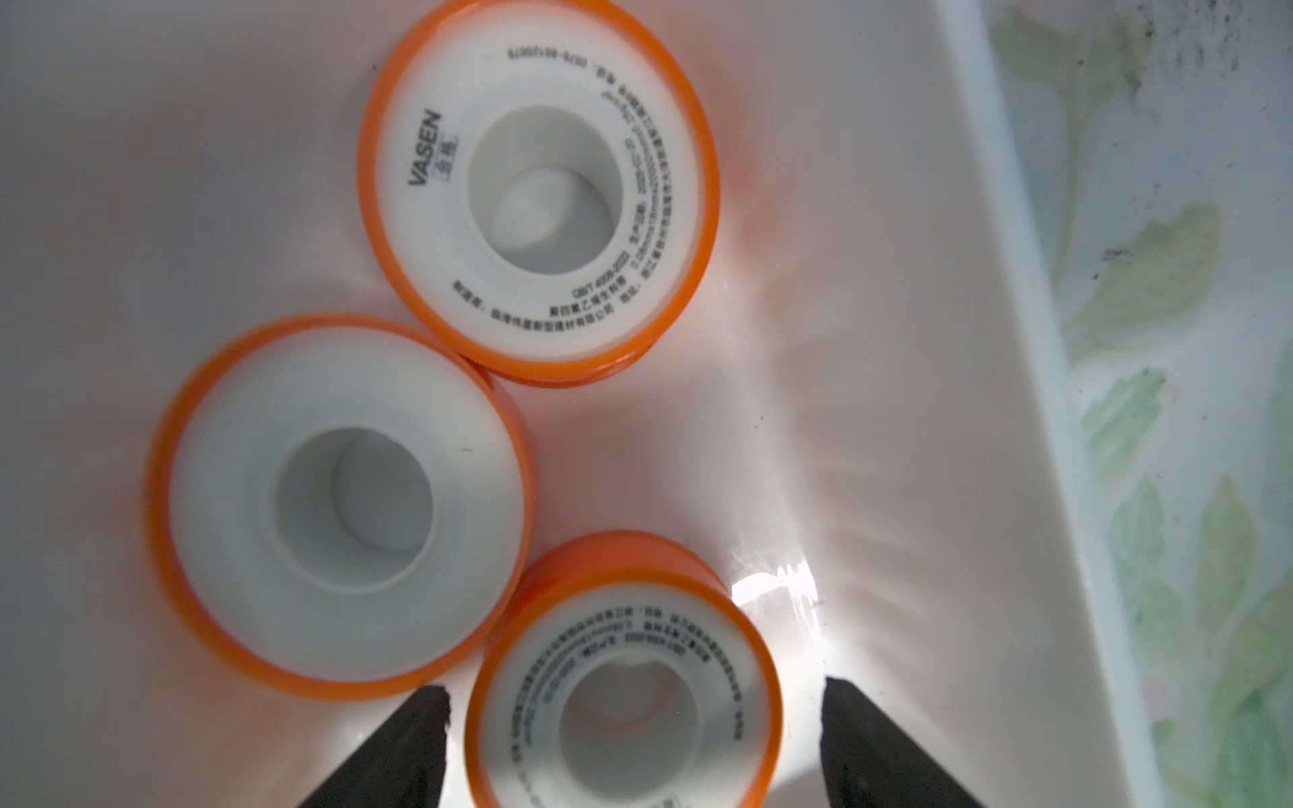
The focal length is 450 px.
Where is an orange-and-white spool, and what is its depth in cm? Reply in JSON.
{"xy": [518, 88], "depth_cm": 8.7}
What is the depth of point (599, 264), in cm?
9.0
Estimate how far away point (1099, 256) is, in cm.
13.4
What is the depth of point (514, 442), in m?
0.09
